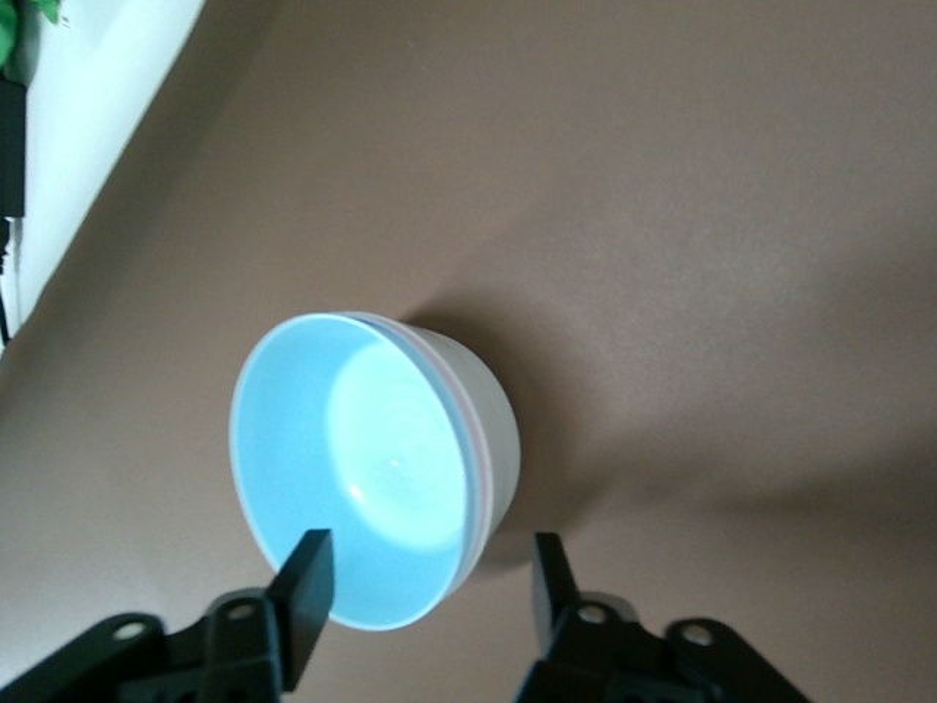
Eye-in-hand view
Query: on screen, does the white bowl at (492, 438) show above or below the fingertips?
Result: above
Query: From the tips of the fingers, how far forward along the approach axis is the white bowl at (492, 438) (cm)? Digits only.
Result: 5.2
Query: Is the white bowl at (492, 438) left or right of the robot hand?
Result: right
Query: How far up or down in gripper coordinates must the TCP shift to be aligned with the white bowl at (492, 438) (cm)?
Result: up by 2.2
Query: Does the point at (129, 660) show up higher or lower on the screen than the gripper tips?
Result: lower
